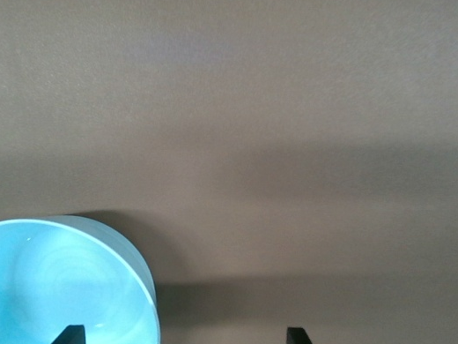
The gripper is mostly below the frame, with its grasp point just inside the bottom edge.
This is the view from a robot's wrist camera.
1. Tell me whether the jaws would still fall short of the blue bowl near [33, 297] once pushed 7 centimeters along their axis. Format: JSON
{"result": false}
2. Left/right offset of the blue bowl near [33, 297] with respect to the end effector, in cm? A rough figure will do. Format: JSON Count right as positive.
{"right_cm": -10}
